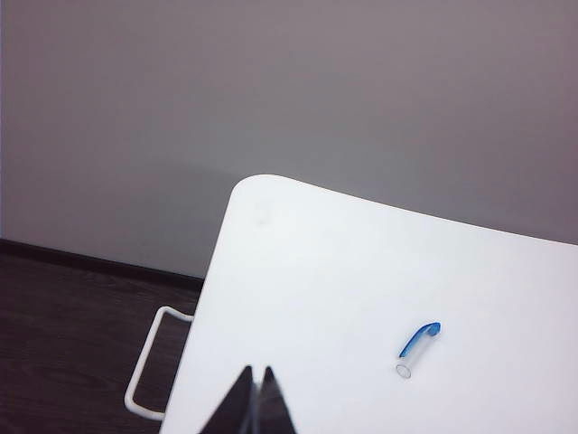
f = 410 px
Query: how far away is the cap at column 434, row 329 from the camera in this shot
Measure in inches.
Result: 14 inches
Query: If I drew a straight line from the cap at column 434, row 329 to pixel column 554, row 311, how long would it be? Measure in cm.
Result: 14 centimetres
